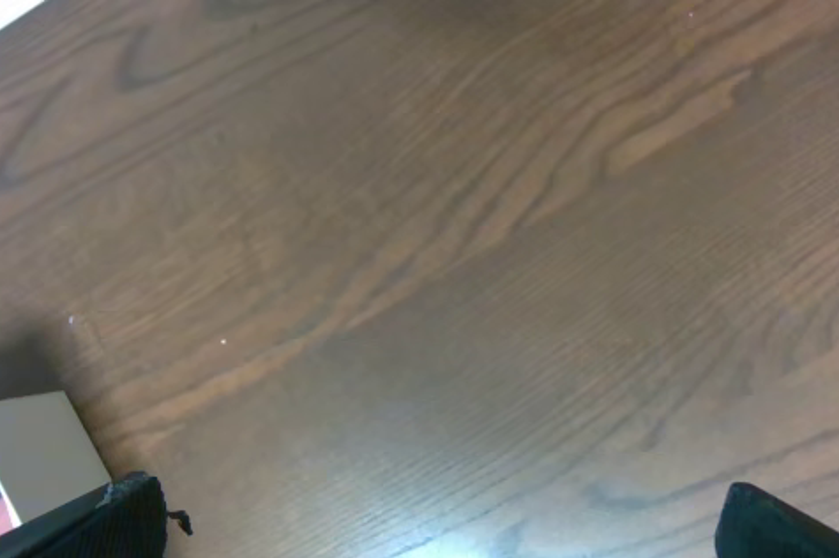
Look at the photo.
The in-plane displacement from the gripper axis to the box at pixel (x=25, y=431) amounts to 0.28 m to the left and 0.16 m down.
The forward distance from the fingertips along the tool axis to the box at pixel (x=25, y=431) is 0.24 m.
